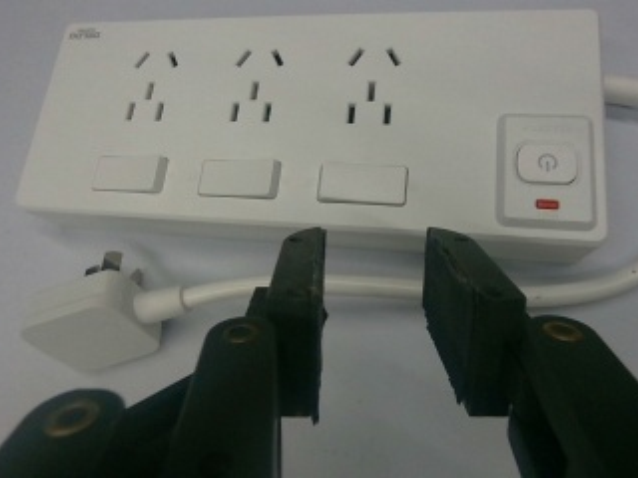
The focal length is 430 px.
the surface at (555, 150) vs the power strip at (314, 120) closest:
the surface at (555, 150)
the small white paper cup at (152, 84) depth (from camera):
not in this picture
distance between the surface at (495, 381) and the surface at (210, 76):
15 cm
